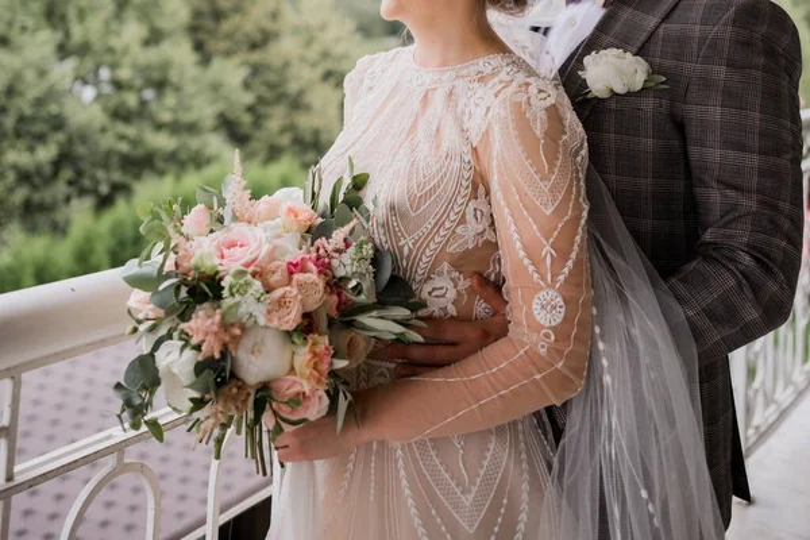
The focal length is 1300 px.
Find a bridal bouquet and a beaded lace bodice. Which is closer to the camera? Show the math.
Bridal bouquet: pixel (258, 308), depth ≈ 122.8 cm
Beaded lace bodice: pixel (478, 212), depth ≈ 141.2 cm
Compare the depths: 122.8 < 141.2
Answer: bridal bouquet
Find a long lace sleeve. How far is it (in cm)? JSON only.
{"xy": [531, 273], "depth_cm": 133.6}
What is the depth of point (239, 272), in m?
1.23
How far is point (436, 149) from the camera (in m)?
1.44
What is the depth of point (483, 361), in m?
1.39
